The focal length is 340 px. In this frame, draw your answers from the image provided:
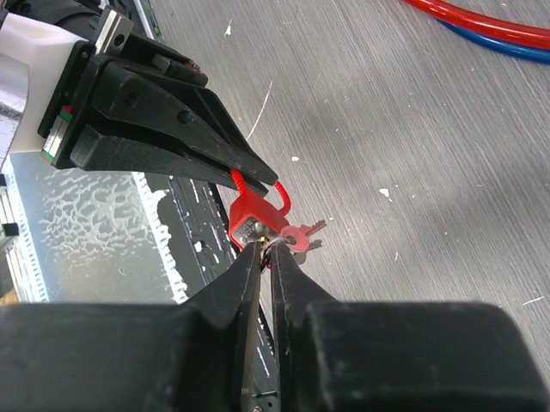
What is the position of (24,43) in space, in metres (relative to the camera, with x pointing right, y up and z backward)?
(-0.091, 0.062, -0.124)

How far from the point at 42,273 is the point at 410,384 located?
794mm

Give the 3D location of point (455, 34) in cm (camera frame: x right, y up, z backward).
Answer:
(16.6, 15.8, -30.0)

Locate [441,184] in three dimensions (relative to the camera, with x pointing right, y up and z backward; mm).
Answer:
(159, 23, -312)

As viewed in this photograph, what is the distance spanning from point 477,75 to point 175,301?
450mm

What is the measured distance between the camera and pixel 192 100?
0.689 feet

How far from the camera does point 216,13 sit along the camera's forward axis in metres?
0.429

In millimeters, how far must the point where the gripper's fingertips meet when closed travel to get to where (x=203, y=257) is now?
326

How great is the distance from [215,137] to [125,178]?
38.6cm

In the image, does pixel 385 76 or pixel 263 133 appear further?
pixel 263 133

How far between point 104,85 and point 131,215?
40.8cm

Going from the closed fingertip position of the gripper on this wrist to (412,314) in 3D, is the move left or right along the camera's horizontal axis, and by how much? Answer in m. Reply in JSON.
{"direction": "right", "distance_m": 0.017}

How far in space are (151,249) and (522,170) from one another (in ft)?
1.506

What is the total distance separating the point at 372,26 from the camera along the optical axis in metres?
0.335

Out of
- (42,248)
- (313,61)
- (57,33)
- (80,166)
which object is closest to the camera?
(57,33)

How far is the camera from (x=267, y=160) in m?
0.402

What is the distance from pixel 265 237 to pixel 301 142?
0.245m

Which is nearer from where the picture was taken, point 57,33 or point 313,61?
point 57,33

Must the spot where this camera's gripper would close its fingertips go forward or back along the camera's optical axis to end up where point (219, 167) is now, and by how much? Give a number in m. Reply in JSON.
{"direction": "forward", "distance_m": 0.058}

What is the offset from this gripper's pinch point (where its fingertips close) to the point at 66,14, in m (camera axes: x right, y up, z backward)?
(-0.105, 0.121, -0.026)

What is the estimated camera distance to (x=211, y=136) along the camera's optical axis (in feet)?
0.627

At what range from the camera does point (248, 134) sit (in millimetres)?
414

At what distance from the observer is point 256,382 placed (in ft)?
1.398

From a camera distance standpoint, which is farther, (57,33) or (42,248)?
(42,248)

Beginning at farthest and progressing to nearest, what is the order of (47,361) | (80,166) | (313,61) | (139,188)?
(139,188) → (313,61) → (80,166) → (47,361)

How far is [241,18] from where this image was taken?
1.348 ft

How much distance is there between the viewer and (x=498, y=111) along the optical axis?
0.943ft
